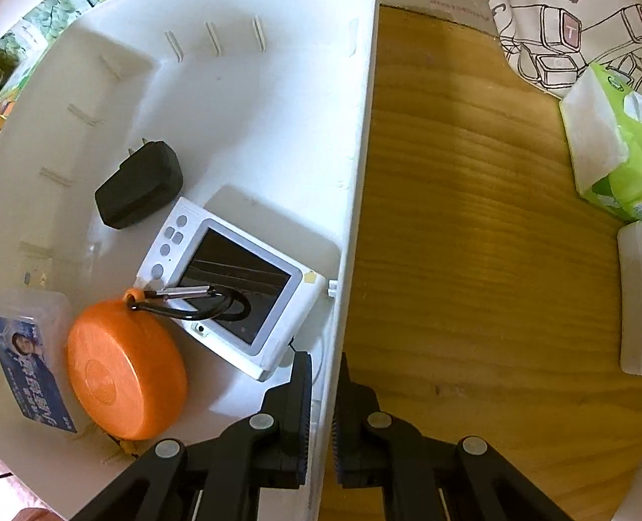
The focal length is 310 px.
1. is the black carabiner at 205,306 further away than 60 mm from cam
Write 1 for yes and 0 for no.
1
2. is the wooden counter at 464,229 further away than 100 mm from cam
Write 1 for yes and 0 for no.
1
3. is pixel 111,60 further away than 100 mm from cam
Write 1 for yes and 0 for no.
1
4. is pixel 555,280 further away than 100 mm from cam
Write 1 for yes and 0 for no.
1
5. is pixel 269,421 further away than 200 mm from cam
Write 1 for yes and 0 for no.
0
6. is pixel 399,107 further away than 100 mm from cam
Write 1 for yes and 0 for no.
1
